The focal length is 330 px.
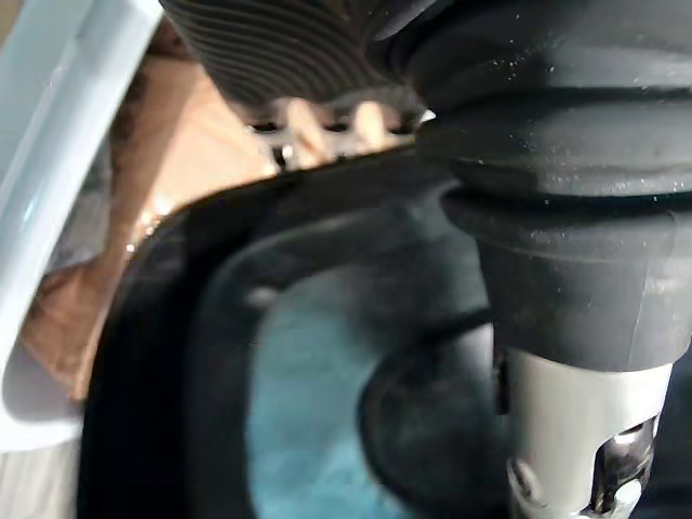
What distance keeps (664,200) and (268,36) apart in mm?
90

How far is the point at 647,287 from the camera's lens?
50mm

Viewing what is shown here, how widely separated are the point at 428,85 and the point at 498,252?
3.5cm

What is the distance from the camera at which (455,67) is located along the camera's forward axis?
0.06m

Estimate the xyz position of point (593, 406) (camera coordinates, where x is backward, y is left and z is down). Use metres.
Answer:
(-0.061, -0.045, 0.026)

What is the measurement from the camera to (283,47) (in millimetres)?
85

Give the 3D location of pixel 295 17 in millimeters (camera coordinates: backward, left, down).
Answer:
(-76, 14, -58)

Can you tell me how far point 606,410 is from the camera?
0.06 m

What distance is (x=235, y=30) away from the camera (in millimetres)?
82

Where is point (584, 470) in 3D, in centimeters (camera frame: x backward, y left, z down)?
(-6.8, -4.8, 4.2)

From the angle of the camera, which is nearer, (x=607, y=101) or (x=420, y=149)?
(x=607, y=101)

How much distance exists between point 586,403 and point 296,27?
0.10 meters

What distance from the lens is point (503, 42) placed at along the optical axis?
4.8 cm

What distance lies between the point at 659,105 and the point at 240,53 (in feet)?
0.30

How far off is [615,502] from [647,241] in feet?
0.20

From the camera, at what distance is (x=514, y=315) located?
0.207ft

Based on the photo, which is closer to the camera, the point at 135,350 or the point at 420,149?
the point at 420,149

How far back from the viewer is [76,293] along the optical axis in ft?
0.74

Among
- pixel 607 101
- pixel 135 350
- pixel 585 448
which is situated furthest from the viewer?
pixel 135 350

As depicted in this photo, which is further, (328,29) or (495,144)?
(328,29)

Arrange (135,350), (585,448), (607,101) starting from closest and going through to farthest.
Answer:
1. (607,101)
2. (585,448)
3. (135,350)

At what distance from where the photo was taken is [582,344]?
56mm

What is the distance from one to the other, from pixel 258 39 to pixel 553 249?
8.5 centimetres
